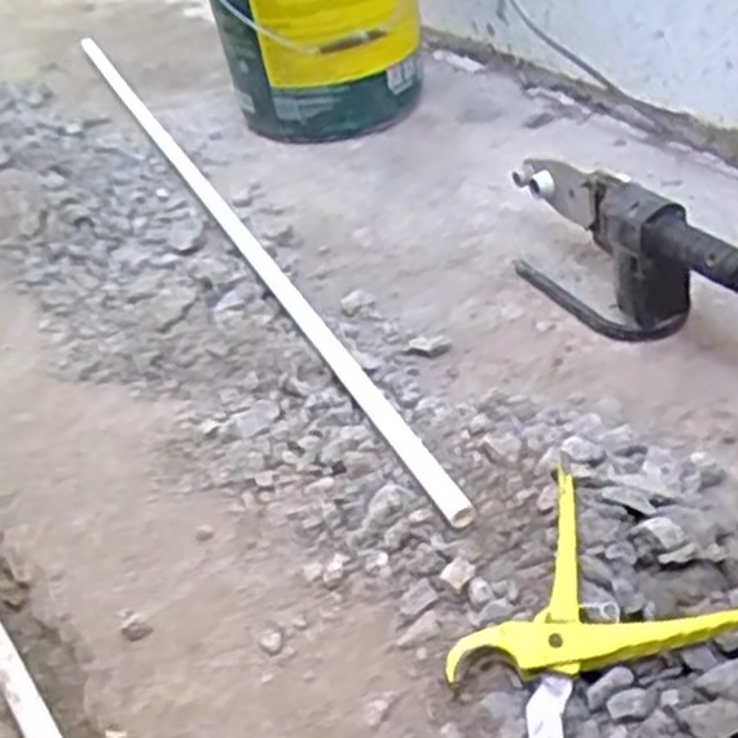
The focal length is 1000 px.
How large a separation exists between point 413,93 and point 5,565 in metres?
0.800

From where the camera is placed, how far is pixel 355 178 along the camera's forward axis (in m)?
1.208

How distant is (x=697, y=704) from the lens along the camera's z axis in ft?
1.923

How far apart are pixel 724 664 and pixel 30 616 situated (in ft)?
1.671

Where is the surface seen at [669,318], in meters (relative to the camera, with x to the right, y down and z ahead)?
(0.269, -0.045, 0.880)

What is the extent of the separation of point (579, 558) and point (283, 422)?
29.2 cm

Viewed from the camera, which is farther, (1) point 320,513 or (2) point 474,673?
(1) point 320,513

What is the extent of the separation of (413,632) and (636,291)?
0.370m

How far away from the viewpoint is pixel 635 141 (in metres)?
1.193

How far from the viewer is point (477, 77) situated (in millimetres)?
1381

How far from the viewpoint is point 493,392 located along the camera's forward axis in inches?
33.44

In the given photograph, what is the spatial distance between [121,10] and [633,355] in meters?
1.266

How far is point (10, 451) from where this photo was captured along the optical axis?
88.8cm

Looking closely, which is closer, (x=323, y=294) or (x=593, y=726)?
(x=593, y=726)

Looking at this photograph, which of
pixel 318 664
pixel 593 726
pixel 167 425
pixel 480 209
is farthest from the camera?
pixel 480 209

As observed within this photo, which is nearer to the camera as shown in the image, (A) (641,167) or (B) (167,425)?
(B) (167,425)

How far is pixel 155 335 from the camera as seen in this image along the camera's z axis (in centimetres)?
94.7

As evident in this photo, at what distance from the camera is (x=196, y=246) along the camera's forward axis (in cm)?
111.2

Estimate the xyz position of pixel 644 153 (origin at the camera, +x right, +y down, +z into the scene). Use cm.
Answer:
(33.1, -25.9, 117.1)

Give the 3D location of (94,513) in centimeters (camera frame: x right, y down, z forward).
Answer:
(-21.7, 11.4, 81.2)

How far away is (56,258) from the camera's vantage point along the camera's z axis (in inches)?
43.32

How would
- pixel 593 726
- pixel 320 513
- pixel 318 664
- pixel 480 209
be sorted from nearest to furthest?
pixel 593 726 < pixel 318 664 < pixel 320 513 < pixel 480 209

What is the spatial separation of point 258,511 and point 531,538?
0.218 m
